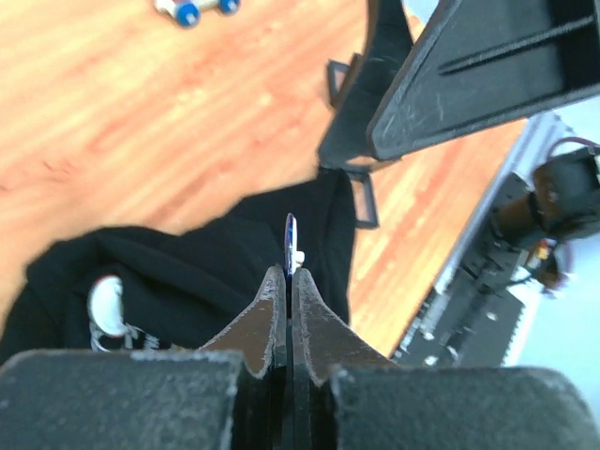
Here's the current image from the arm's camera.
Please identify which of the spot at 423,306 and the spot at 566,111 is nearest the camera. the spot at 423,306
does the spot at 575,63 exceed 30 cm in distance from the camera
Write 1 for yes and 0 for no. 0
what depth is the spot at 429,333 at 45.0 cm
